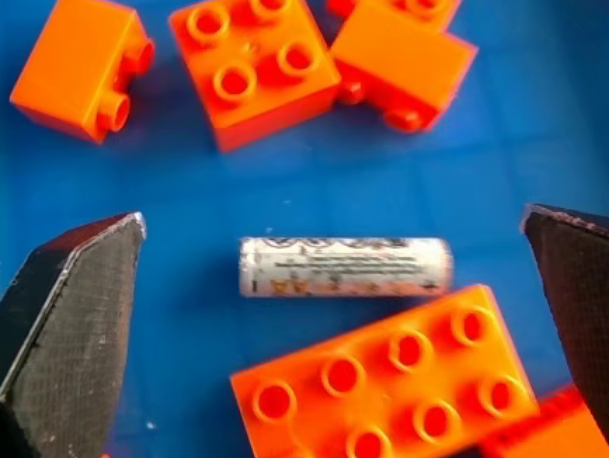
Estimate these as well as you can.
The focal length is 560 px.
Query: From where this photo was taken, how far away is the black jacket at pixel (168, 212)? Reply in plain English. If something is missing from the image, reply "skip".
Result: skip
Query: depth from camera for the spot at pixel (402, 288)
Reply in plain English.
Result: 124 mm or so.
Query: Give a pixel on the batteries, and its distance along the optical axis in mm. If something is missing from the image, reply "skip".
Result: (345, 266), 122 mm
